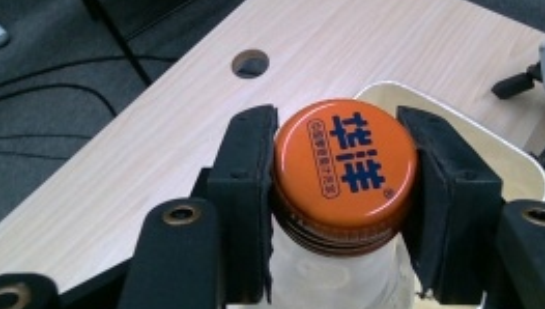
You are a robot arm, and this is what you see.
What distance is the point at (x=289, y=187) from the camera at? 84 mm
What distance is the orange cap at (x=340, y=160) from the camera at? 87 mm
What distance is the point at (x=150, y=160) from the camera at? 534 mm
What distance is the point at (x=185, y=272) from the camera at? 60 mm
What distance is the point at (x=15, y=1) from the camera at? 1716 mm
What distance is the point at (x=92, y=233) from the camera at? 502 mm
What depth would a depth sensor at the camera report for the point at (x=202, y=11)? 1540 mm
